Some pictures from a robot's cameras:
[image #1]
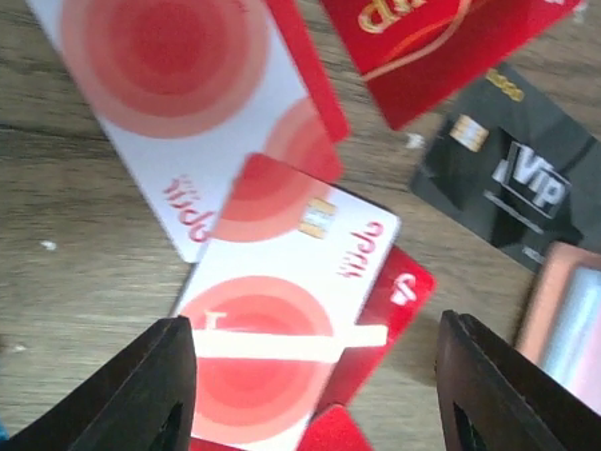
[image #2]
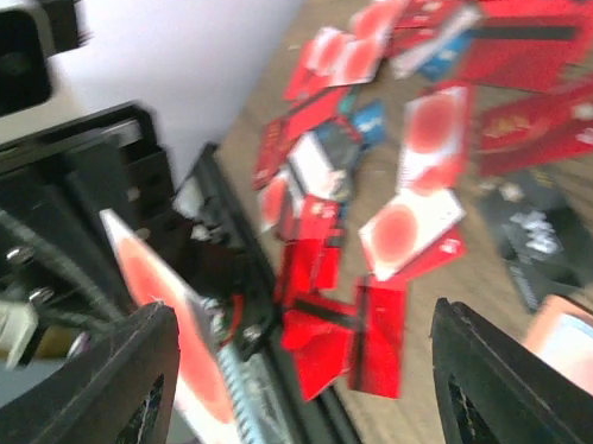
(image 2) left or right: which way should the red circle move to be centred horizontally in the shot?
left
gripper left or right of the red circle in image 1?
right
